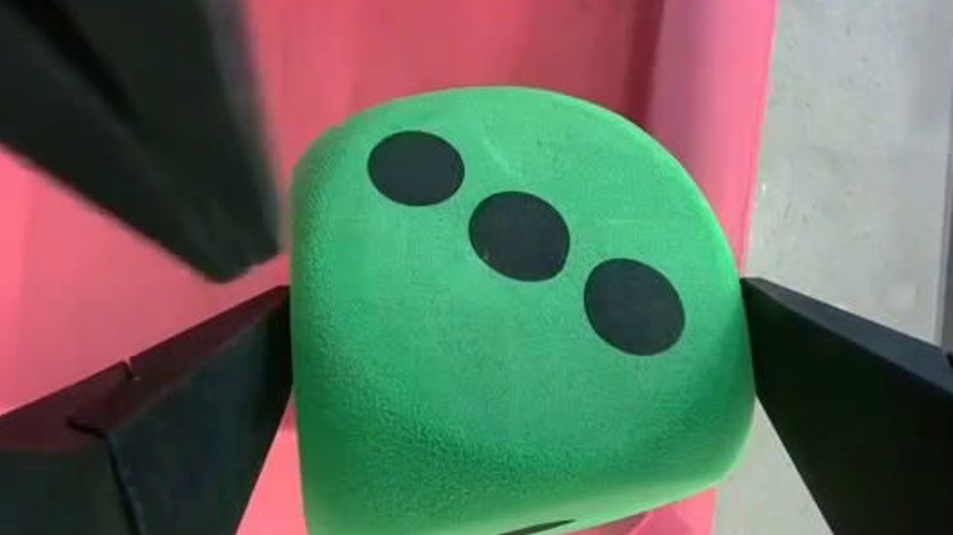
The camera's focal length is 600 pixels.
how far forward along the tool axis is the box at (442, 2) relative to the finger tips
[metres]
About 0.109 m, forward only.
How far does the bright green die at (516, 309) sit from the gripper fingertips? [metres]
Distance is 0.017 m.
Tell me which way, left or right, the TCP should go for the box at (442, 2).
Left, I think.
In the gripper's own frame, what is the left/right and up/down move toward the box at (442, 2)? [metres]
It's 0.022 m left and 0.053 m up in the gripper's frame.
